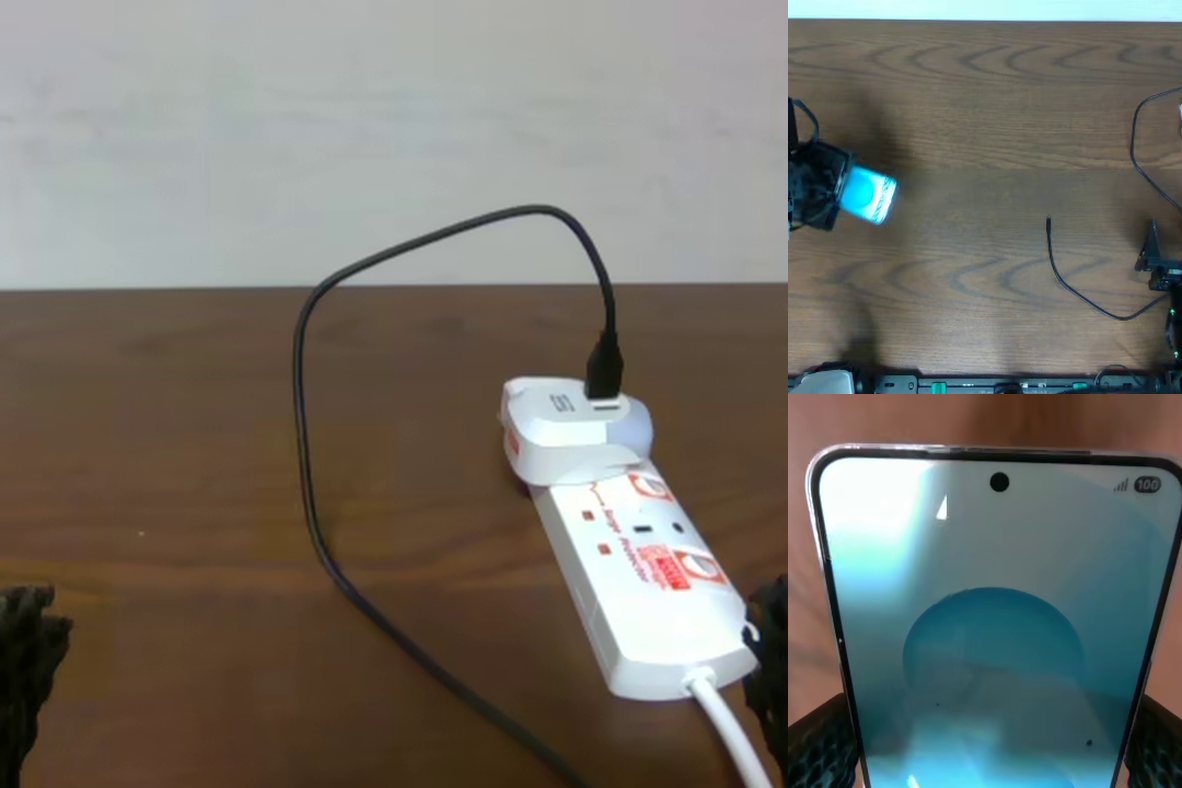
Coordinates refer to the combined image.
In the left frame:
3D distance between the socket at pixel 635,574 and the white adapter at pixel 563,427 ... 8 centimetres
the socket at pixel 635,574 depth estimate ... 30 centimetres
lens-to-pale wall at pixel 349,131 distance ... 56 centimetres
deeper of the white adapter at pixel 563,427 and the spot at 139,426 ... the spot at 139,426
